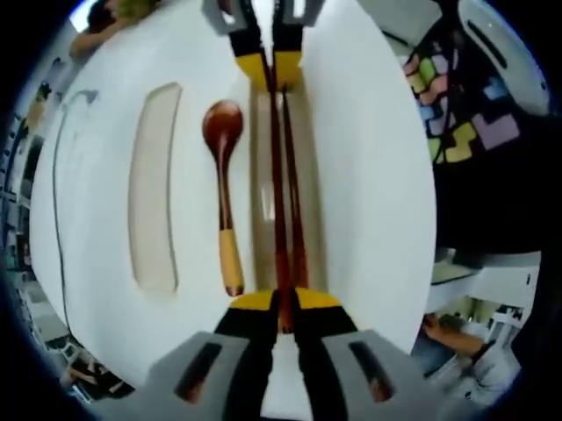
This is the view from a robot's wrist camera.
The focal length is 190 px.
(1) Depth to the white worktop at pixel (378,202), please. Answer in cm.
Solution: 15.0
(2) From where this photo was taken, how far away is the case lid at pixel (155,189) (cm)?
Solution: 14.4
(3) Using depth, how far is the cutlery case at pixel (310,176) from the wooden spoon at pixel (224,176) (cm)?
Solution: 7.1
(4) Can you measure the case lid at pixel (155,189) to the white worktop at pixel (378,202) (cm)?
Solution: 20.9
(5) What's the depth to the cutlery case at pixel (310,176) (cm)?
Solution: 14.9
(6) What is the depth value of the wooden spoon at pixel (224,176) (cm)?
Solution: 14.5
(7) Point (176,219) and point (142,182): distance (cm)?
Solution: 6.1
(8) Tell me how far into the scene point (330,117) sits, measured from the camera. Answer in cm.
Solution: 15.9
